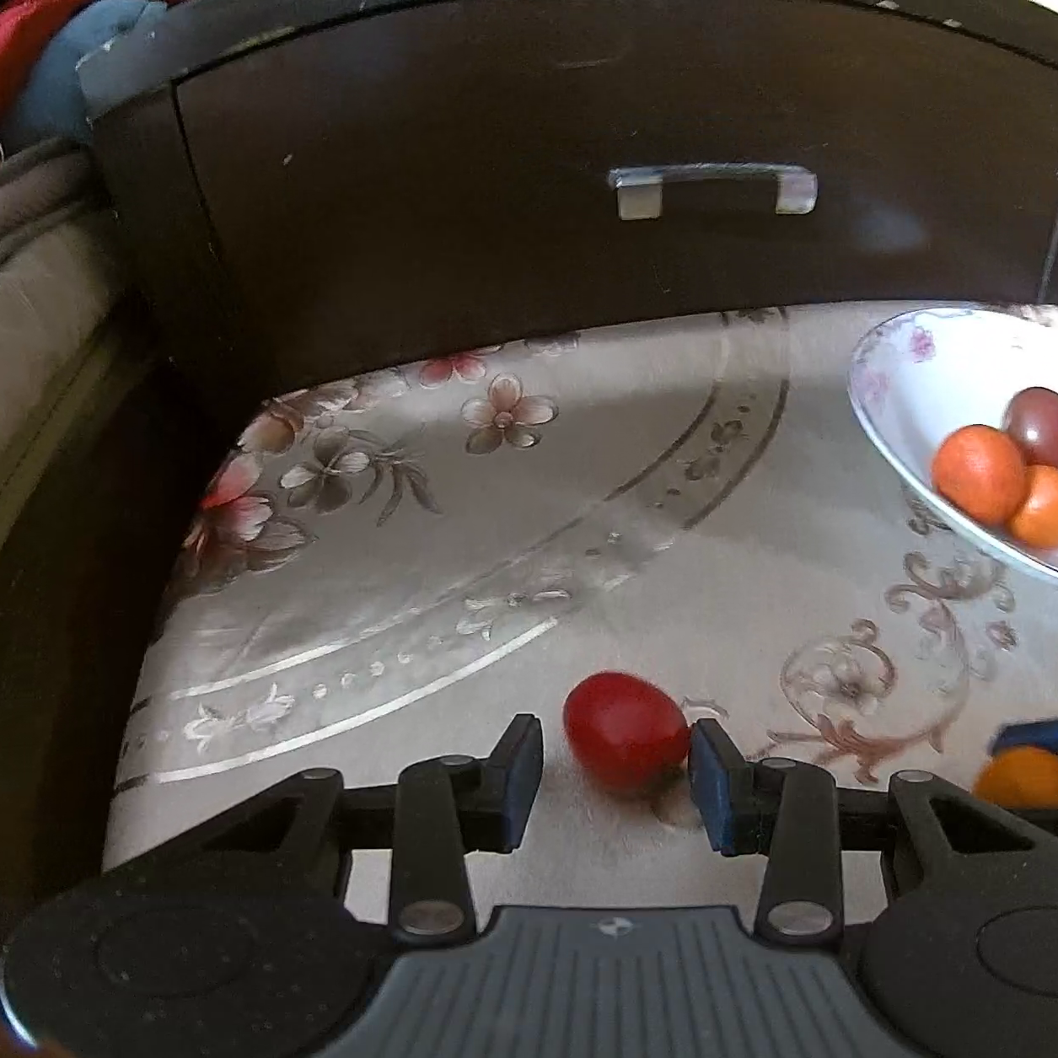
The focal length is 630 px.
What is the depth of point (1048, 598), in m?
0.20
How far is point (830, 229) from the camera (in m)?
0.27
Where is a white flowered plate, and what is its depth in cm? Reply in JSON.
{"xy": [934, 371], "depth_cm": 26.4}
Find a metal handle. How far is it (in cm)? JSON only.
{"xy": [639, 188], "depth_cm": 22.5}
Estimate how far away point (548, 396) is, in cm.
27.4
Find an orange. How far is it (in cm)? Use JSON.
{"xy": [976, 465], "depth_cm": 18.2}
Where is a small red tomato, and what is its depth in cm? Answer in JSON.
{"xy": [625, 728], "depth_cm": 15.2}
